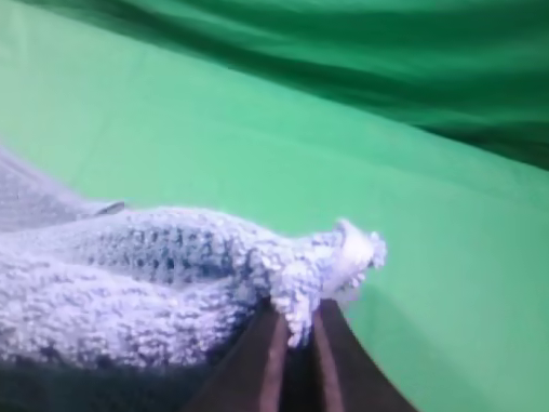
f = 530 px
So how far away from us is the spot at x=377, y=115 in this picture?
about 48.9 centimeters
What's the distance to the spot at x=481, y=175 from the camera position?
about 46.1 centimeters
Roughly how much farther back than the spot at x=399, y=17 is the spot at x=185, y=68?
about 8.0 centimeters
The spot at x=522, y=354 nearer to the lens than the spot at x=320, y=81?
yes
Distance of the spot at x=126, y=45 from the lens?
about 50.0 centimeters
